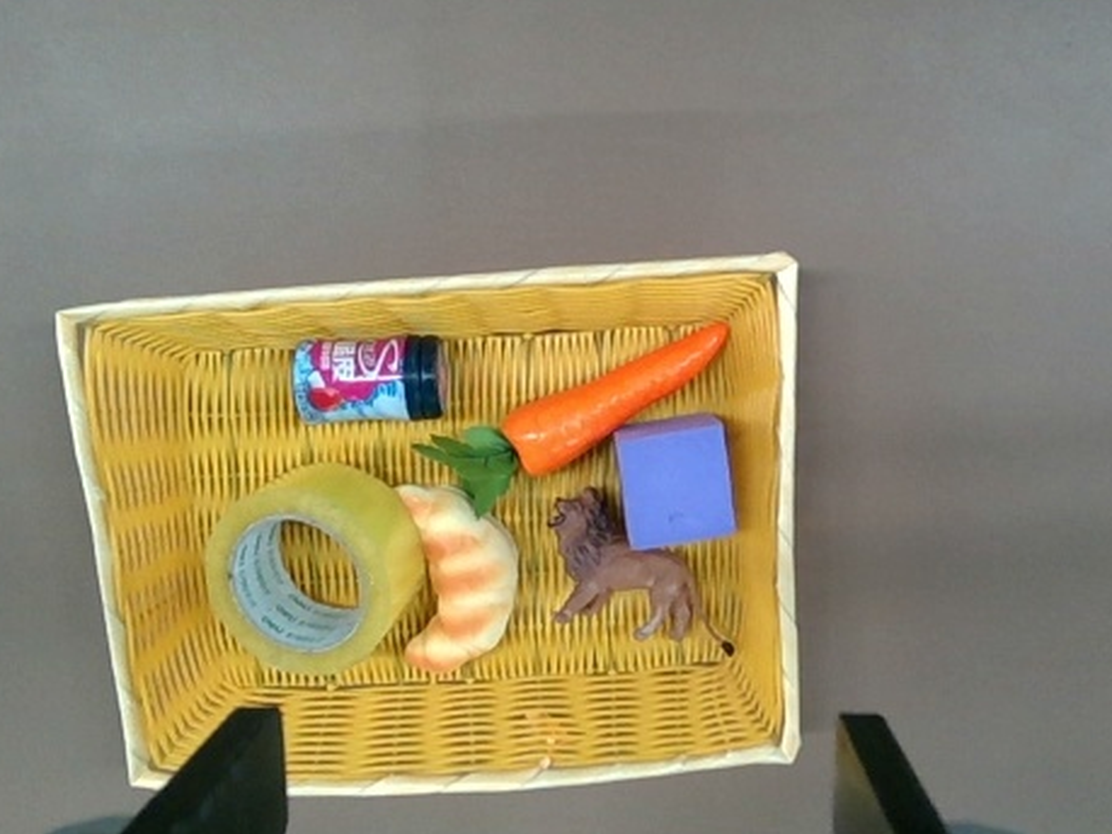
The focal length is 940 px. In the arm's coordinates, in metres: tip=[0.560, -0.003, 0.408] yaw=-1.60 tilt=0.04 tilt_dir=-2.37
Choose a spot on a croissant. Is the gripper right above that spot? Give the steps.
Croissant: at (471, 553)
Spot straight below the gripper: (586, 404)
Offset right in the picture ≈ -0.067 m
Offset up in the picture ≈ -0.086 m
Picture right, in the arm's axes = (cos(yaw), sin(yaw)) = (cos(-1.60), sin(-1.60)) = (-0.029, -1.000)
Picture up, in the arm's axes = (-sin(yaw), cos(yaw)) = (1.000, -0.029)
Move = offset right · picture right + offset up · picture up = -0.067 · (-0.029, -1.000) + (-0.086) · (1.000, -0.029) = (-0.084, 0.069) m
Goal = tip + move = (0.560, -0.003) + (-0.084, 0.069) = (0.476, 0.066) m
Length of the move = √((-0.084)² + 0.069²) = 0.109 m
Lined up (within 0.02 m)? 0.109 ≥ 0.02, so no
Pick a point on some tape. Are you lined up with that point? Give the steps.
Tape: at (299, 633)
Spot straight below the gripper: (586, 404)
Offset right in the picture ≈ -0.165 m
Offset up in the picture ≈ -0.129 m
Picture right, in the arm's axes = (cos(yaw), sin(yaw)) = (cos(-1.60), sin(-1.60)) = (-0.029, -1.000)
Picture up, in the arm's axes = (-sin(yaw), cos(yaw)) = (1.000, -0.029)
Move = offset right · picture right + offset up · picture up = -0.165 · (-0.029, -1.000) + (-0.129) · (1.000, -0.029) = (-0.124, 0.169) m
Goal = tip + move = (0.560, -0.003) + (-0.124, 0.169) = (0.436, 0.166) m
Length of the move = √((-0.124)² + 0.169²) = 0.210 m
Lined up (within 0.02 m)? 0.210 ≥ 0.02, so no
